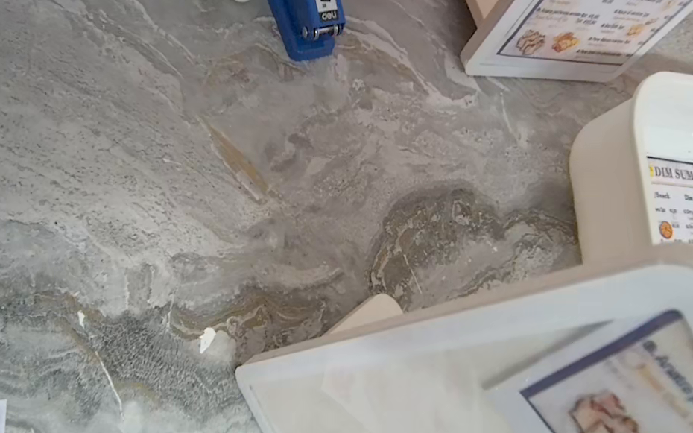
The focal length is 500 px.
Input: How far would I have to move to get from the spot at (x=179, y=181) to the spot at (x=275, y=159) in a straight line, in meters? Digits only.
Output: 0.057
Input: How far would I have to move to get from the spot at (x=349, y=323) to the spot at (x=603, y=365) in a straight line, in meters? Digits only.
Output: 0.186
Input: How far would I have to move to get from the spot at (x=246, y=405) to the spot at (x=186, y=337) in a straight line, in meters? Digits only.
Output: 0.046
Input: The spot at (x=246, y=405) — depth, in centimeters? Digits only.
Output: 26.2
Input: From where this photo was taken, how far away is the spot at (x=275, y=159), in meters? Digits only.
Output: 0.295
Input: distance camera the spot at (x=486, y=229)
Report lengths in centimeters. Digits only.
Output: 35.3
